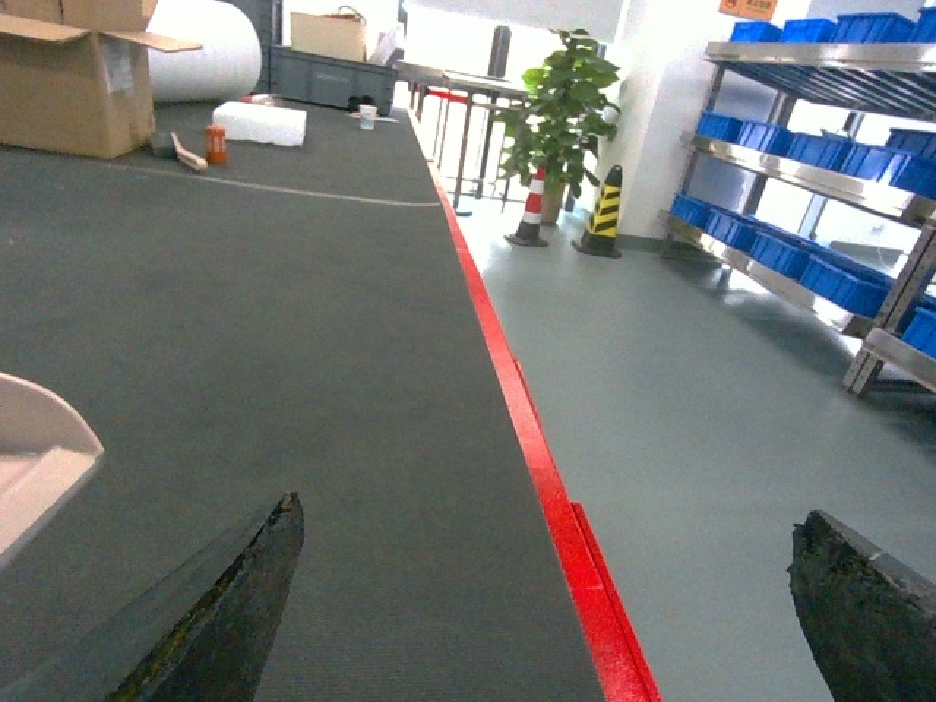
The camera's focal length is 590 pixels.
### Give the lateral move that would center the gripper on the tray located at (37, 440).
Estimate: 19.9 cm left.

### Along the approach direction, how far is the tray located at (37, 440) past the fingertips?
11.8 cm ahead.

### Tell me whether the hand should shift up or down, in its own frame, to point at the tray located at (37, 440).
It's down in the gripper's frame.

